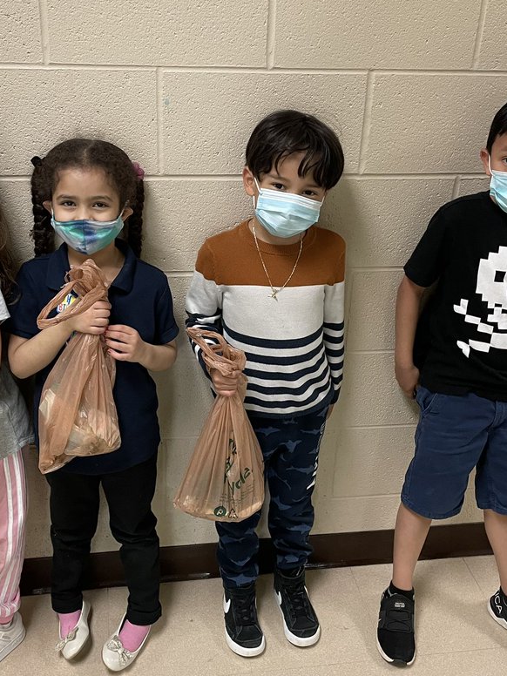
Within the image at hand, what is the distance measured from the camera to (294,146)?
4.93 feet

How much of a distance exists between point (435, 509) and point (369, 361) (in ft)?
1.38

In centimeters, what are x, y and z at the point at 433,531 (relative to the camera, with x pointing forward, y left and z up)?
(223, -55, -59)

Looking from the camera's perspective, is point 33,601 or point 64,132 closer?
point 64,132

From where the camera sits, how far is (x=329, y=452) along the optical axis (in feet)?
6.73

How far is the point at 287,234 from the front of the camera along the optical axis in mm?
1562

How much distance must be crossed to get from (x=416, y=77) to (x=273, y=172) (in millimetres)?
444

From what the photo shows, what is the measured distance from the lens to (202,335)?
5.38ft

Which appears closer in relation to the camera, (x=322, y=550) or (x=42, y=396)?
(x=42, y=396)

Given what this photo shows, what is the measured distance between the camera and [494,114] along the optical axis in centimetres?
173

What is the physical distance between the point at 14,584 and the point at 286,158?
4.09 feet

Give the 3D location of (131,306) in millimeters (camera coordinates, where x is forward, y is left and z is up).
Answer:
(1599, 272, 72)

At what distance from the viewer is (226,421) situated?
1675mm

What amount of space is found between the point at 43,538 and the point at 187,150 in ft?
3.73

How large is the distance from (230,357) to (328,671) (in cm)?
89

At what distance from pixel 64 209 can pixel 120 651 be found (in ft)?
3.69

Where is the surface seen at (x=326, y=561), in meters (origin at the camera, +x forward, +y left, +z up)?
(2.21, -0.22, -0.68)

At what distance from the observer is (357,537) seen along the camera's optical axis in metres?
2.18

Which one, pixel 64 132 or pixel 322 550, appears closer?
pixel 64 132

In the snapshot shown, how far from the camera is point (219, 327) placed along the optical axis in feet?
5.71

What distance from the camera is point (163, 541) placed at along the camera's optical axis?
2.09 metres
